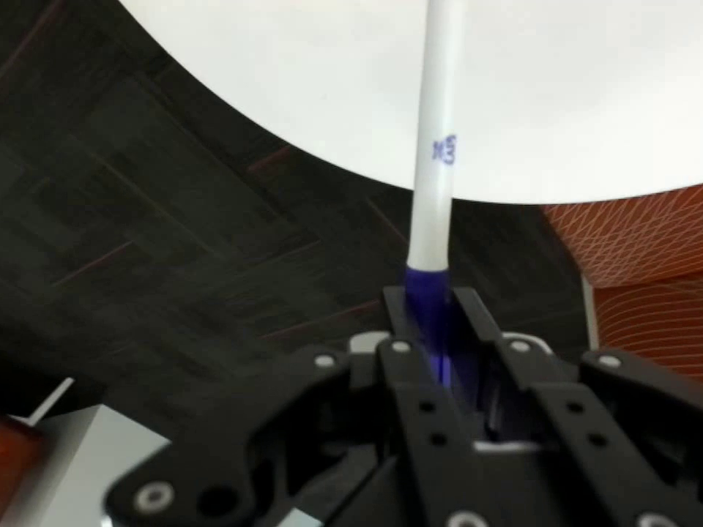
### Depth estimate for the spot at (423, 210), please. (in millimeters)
155 mm

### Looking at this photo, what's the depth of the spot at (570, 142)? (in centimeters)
38 cm

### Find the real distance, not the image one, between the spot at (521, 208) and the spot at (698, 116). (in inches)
43 in

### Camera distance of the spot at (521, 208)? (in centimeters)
142 cm

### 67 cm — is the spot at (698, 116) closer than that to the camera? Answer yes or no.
Yes

